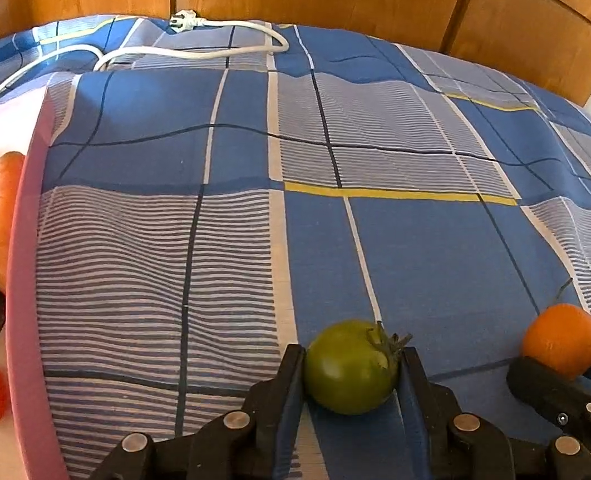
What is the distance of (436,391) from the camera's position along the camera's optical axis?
8.3cm

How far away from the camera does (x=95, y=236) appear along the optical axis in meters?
0.151

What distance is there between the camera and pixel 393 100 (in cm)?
26.8

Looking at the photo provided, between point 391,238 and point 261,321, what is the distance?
0.079m

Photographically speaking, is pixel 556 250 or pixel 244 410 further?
pixel 556 250

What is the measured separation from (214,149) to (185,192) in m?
0.040

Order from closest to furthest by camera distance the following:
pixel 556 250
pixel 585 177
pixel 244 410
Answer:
pixel 244 410, pixel 556 250, pixel 585 177

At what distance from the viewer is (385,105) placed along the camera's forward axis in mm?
262

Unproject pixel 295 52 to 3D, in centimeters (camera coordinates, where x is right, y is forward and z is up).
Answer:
(-0.7, 31.2, 19.1)

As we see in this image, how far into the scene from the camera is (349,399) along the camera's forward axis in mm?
97

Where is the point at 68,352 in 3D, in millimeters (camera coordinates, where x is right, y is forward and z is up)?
(-94, 111, -42)

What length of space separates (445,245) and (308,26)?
0.344 m

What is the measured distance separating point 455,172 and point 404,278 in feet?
0.351

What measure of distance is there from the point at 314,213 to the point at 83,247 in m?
0.119

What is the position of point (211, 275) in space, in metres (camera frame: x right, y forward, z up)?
(-0.036, 0.144, -0.015)

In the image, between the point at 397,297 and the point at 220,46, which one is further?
the point at 220,46

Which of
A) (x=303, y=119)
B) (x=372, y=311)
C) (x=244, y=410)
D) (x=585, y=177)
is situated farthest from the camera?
(x=585, y=177)

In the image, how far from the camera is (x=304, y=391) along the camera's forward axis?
0.107 meters

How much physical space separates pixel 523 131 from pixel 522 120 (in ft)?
0.097

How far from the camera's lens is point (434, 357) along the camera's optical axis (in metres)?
0.125

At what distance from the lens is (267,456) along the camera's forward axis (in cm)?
6.8

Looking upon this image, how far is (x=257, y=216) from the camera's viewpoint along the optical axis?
17.0 cm

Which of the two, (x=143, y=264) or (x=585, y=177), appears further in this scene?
(x=585, y=177)
